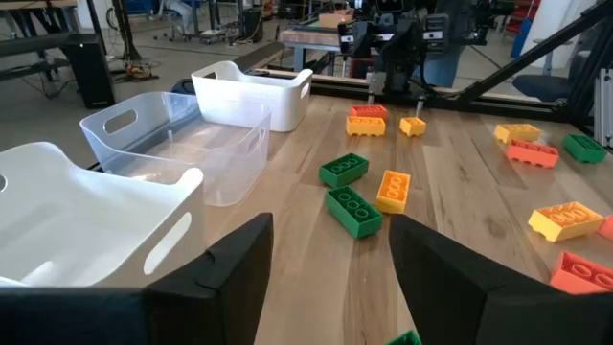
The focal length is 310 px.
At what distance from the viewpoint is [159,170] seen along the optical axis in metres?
0.344

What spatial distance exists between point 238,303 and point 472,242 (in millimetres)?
321

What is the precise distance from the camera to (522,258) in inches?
12.09

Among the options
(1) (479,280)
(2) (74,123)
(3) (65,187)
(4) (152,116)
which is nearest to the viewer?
(1) (479,280)

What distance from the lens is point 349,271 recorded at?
285mm

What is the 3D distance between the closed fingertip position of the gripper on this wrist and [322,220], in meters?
0.238

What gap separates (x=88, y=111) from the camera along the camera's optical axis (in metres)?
2.856

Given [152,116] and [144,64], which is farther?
[144,64]

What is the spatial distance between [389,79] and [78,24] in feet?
12.300

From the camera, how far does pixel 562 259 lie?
0.915ft

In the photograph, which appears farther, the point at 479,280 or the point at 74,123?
the point at 74,123

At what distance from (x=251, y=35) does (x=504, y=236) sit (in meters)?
5.084

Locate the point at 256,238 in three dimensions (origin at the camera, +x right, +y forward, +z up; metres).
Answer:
(-0.014, 0.082, -0.017)

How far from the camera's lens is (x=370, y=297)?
10.33 inches

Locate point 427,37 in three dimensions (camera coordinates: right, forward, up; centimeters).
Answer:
(19.9, 51.4, 23.0)

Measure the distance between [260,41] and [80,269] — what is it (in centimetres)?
509.4

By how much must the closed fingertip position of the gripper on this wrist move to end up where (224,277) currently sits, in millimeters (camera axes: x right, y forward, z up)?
(-27, -47, -2)

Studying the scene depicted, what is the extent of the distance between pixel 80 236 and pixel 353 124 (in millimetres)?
410

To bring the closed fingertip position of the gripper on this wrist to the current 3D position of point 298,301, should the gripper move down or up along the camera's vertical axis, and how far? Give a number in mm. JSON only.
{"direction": "down", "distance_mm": 85}

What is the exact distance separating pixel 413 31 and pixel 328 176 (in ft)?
1.020

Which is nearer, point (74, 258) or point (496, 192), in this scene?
point (74, 258)

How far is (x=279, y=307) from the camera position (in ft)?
0.822

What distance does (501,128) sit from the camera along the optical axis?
54.6 cm

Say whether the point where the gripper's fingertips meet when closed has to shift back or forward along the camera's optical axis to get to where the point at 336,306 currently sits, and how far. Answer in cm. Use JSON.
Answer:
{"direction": "forward", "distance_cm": 14.4}

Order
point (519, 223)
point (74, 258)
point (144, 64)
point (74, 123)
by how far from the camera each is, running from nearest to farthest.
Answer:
point (74, 258)
point (519, 223)
point (74, 123)
point (144, 64)

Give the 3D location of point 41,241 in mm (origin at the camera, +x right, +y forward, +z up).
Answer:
(-257, 295, -63)

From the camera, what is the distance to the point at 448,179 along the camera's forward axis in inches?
16.96
